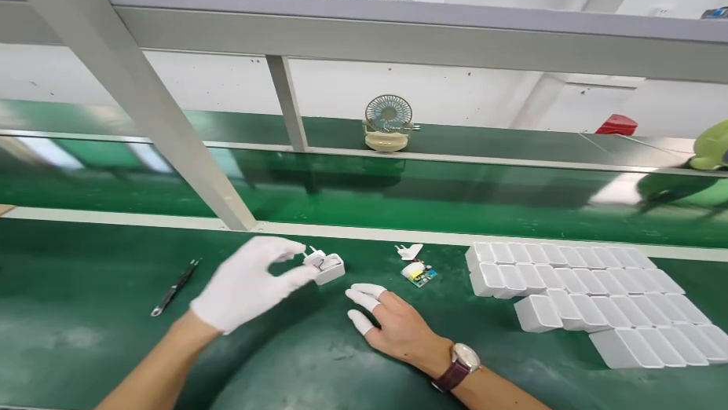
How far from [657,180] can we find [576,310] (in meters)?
1.193

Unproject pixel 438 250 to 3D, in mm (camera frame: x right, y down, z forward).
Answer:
(159, 128, 510)

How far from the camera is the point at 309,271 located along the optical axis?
11.09 inches

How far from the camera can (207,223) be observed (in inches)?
22.05

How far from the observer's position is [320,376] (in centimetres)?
32.8

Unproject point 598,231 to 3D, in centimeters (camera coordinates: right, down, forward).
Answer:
(58.4, 8.7, 57.3)

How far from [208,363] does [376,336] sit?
24.0cm

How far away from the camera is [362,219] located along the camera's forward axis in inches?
68.99

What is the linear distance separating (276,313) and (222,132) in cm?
143.5

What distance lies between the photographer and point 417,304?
0.405 m

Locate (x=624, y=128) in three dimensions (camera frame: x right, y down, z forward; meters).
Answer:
(2.237, -0.867, 1.996)

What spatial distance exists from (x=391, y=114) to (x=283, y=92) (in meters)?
0.323

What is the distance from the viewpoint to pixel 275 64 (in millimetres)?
633

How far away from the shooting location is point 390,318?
316 mm

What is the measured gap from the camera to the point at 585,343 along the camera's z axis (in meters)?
0.357

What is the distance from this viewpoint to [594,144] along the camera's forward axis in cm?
110.4
